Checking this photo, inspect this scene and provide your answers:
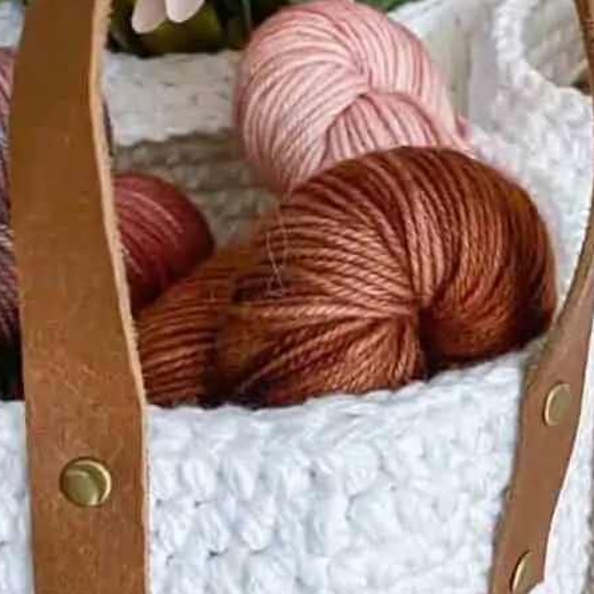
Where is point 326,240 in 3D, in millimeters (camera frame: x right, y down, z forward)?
(7, -13, 371)

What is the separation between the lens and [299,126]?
454mm

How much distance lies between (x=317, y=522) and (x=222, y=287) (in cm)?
8

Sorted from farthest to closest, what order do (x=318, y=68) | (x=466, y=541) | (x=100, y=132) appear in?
(x=318, y=68), (x=466, y=541), (x=100, y=132)

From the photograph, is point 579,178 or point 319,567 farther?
point 579,178

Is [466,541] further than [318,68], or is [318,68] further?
[318,68]

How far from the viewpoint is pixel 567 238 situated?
1.34 ft

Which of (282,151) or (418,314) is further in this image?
(282,151)

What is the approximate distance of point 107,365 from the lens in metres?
0.31

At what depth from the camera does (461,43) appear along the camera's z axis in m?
0.58

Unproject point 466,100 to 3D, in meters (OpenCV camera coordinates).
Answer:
(0.07, -0.08, 0.62)

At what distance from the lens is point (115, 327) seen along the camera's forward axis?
0.31 metres

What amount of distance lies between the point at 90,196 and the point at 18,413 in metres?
0.06

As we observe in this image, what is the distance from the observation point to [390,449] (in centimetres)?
34

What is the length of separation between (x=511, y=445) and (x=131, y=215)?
13 centimetres

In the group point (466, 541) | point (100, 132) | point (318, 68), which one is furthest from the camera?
point (318, 68)

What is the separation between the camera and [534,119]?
472 millimetres

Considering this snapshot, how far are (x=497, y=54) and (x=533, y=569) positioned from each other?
18cm

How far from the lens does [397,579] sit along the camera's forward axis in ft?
1.18

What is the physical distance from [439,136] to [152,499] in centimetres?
17

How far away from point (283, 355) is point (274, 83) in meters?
0.11

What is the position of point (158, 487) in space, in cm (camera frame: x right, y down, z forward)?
(-3, 4, 33)

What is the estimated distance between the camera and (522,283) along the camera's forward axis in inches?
15.0
